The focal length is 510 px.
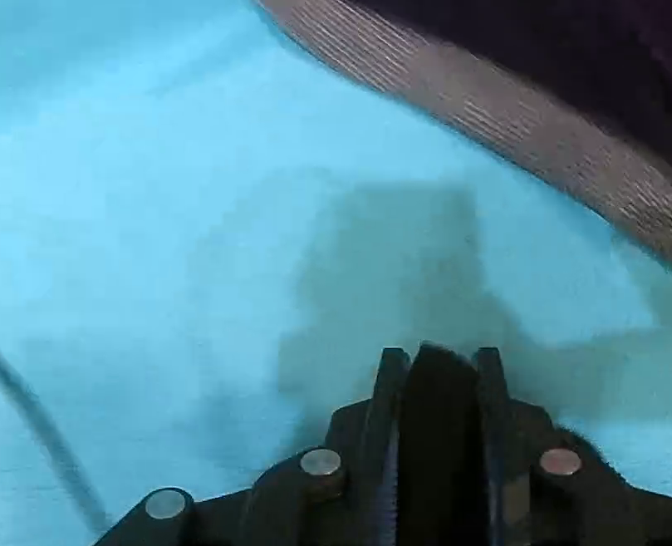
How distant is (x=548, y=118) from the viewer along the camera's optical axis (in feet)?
1.17

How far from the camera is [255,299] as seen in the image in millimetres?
299

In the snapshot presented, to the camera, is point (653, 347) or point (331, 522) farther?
point (653, 347)

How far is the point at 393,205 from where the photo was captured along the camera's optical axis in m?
0.37

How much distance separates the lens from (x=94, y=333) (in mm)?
271

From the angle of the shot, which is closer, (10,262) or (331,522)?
(331,522)

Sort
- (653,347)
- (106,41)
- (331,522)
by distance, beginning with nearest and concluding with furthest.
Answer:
1. (331,522)
2. (653,347)
3. (106,41)

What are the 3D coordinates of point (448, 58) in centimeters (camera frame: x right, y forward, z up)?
(9.1, 40.4, 18.3)

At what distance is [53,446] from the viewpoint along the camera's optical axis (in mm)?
223

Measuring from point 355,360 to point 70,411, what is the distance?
6.29 inches

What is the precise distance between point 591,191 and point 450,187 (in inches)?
4.29

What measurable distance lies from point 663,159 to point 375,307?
0.740 feet

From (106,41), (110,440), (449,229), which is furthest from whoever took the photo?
(106,41)

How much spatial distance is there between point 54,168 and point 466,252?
32.7 centimetres

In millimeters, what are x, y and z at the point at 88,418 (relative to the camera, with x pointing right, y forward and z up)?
(-131, 237, -75)

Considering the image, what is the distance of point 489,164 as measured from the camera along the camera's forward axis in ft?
1.35

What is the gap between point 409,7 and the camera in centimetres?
41.8

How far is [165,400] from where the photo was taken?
0.820ft

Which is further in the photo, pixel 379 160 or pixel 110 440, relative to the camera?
pixel 379 160

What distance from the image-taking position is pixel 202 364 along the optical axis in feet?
0.88

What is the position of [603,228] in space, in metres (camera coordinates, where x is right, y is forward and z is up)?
(0.209, 0.364, 0.033)

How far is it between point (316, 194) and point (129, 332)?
0.545 feet

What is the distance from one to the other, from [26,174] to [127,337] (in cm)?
19.4
